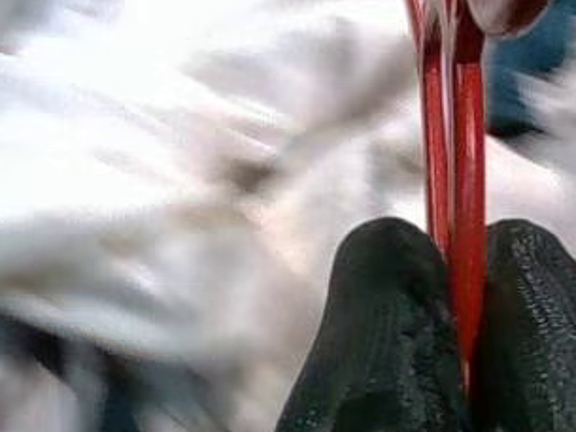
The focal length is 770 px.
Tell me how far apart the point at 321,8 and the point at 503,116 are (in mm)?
156

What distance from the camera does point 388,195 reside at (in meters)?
0.274

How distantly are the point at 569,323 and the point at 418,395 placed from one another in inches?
0.67

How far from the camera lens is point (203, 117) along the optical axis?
29.5 centimetres

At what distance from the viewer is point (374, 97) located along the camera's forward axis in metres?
0.329

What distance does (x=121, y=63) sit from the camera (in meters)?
0.314

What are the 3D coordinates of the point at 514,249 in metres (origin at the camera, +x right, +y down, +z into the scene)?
(0.024, 0.004, 0.080)

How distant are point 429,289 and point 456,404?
1.4 centimetres

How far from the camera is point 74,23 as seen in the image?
33.1 cm

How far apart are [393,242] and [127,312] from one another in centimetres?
16.2

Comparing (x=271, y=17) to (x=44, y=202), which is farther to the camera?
(x=271, y=17)

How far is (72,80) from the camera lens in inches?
11.40

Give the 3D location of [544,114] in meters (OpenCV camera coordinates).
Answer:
(0.160, -0.064, 0.462)

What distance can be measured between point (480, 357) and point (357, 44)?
0.879 ft

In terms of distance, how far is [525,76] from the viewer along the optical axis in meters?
0.490

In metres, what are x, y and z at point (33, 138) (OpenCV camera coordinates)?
(-0.079, -0.025, 0.255)

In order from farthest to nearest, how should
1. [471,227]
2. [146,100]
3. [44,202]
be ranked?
1. [146,100]
2. [44,202]
3. [471,227]

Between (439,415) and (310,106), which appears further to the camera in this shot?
(310,106)

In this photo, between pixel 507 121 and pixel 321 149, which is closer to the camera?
pixel 321 149

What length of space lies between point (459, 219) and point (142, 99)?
0.228 m

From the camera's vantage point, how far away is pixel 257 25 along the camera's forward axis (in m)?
0.323

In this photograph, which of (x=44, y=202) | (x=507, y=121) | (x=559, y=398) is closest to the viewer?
(x=559, y=398)

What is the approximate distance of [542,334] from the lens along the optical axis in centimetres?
6.7
